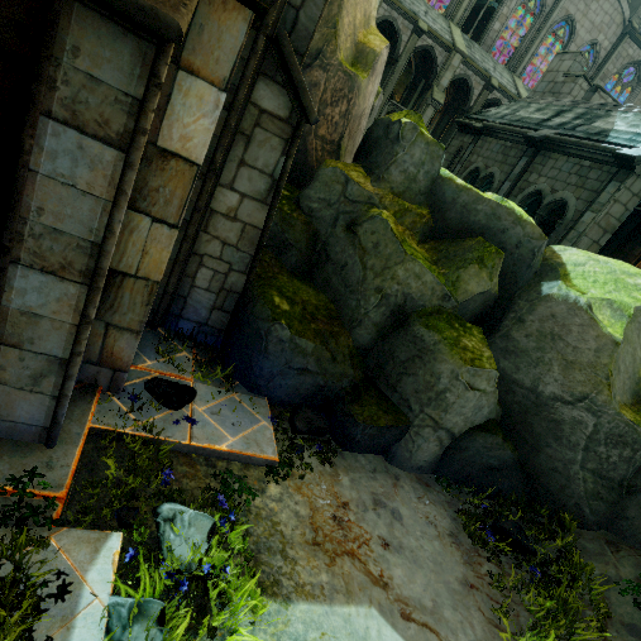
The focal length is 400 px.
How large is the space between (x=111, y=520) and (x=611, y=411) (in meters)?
6.54

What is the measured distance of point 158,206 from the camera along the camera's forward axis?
379 centimetres

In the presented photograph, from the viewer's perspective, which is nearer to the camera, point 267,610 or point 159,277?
point 267,610

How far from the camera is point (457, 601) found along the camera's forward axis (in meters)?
4.71

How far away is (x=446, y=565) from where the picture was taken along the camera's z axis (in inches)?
201

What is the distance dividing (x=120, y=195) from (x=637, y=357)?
7.70 meters

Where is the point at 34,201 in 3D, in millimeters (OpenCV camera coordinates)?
(-2045, -841, 2870)

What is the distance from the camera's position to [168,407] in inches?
192

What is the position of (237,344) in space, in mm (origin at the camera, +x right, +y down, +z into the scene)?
(-1278, 381, 6093)

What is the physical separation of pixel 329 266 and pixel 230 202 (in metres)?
2.26

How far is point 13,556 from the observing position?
8.99 ft

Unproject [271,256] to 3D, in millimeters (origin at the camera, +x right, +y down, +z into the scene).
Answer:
(-924, -1166, 7516)

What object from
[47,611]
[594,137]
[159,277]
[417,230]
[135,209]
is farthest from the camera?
[594,137]

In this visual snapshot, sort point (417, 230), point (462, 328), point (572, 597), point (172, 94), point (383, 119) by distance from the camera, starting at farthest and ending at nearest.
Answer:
point (383, 119)
point (417, 230)
point (462, 328)
point (572, 597)
point (172, 94)

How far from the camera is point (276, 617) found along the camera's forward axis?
11.6ft

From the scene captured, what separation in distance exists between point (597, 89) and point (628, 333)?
663 inches

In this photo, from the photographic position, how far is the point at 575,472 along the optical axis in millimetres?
6013

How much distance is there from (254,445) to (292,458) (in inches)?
26.6

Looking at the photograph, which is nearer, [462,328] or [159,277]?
[159,277]

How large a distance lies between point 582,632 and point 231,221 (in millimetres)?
6646

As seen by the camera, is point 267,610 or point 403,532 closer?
point 267,610

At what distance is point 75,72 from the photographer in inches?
105

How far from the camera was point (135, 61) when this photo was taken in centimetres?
273
